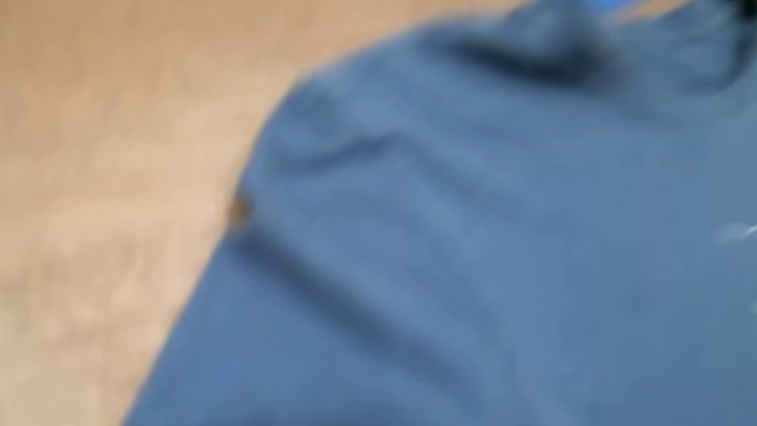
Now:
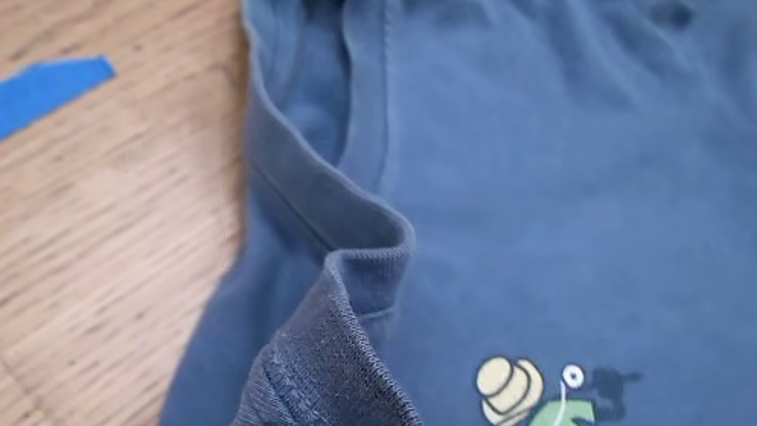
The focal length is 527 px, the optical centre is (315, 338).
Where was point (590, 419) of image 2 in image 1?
out of view
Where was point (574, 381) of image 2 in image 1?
out of view
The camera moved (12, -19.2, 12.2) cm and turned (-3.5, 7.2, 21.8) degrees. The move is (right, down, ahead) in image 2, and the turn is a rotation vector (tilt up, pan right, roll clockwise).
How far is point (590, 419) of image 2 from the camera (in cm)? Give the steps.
Same point in image 1: out of view, so can't triangulate
Depth by eye ≈ 15.1 cm
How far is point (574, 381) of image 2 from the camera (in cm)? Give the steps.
Same point in image 1: out of view, so can't triangulate
Depth by eye ≈ 15.4 cm
